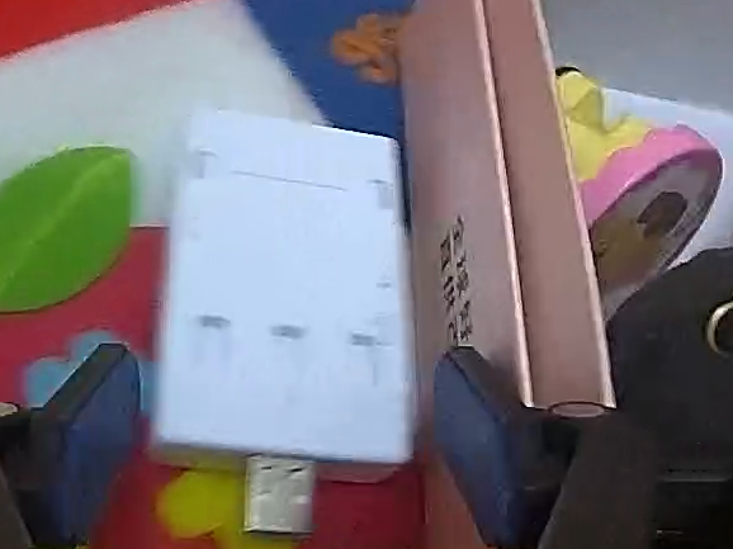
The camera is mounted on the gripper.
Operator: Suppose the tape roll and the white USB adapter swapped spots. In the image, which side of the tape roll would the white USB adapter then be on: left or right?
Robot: right
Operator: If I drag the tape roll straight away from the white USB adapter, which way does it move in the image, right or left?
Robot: right
